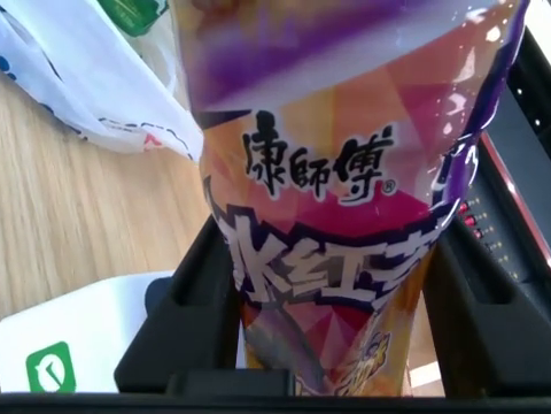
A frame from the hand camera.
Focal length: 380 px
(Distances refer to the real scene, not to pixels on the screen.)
[INFO] the spot at pixel column 346, row 343 ↔ the spot at pixel column 176, row 247 distance: 21.6 cm
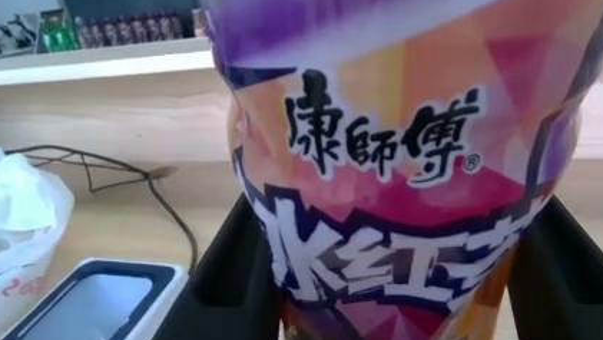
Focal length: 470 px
[INFO] the spot at pixel column 334, row 313 ↔ the spot at pixel column 139, row 283 distance: 26.7 cm
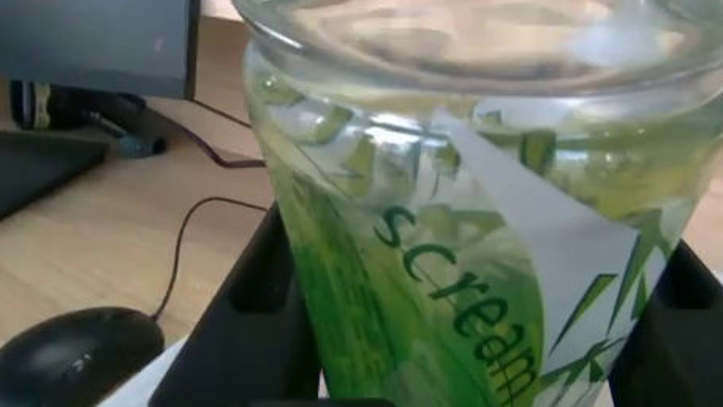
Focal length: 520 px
[INFO] the spot at pixel column 282, row 388 ↔ the spot at pixel column 696, row 336 distance: 5.8 cm
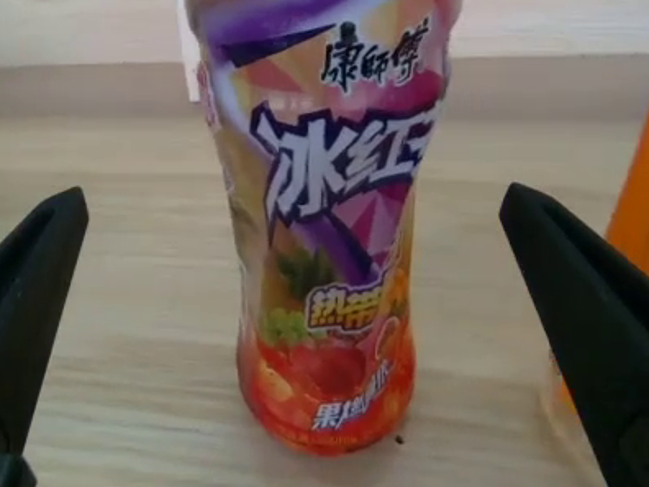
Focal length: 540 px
[INFO] the spot at pixel column 272, row 374 ↔ the spot at pixel column 648, row 309 distance: 10.0 cm
